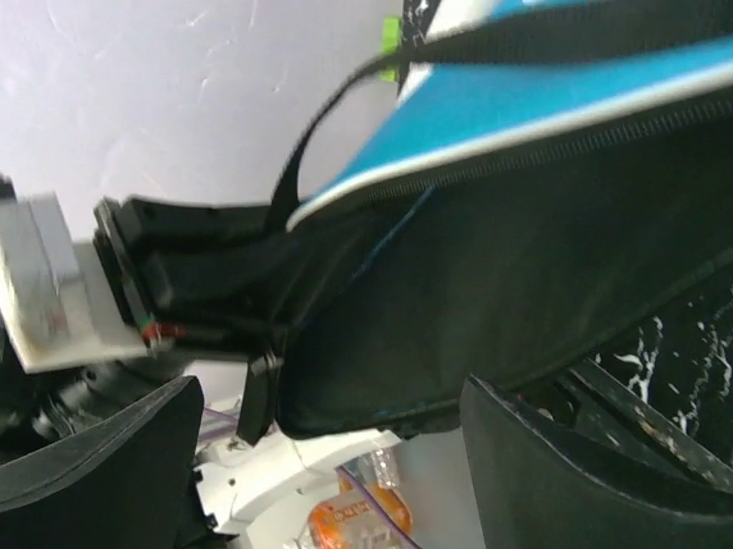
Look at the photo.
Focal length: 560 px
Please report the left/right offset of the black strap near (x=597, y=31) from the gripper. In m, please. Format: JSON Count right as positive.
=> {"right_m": 0.083}
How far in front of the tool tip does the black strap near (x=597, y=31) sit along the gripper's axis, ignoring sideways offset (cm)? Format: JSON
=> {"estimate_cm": 9.6}
